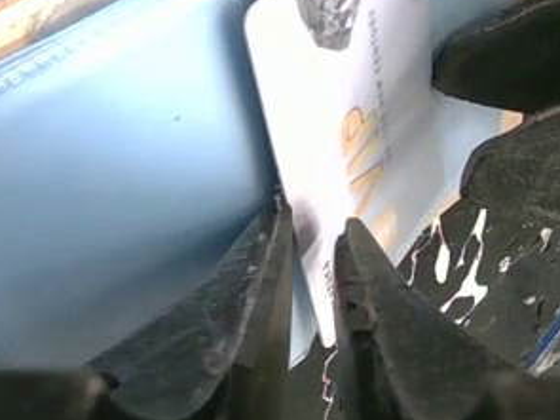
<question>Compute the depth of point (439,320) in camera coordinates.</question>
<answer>around 9.6 cm</answer>
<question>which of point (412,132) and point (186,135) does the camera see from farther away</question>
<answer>point (412,132)</answer>
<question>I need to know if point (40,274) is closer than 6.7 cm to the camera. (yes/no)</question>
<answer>no</answer>
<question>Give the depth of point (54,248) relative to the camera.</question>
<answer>around 12.0 cm</answer>
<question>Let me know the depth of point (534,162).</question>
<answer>around 14.3 cm</answer>
